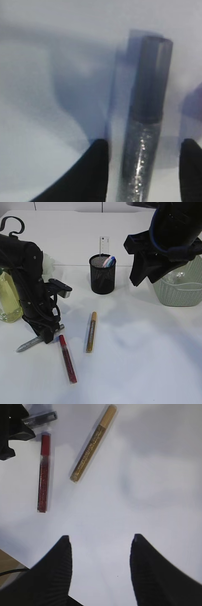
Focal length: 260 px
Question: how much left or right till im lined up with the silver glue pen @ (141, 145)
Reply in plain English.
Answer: Maybe 0.001 meters to the left.

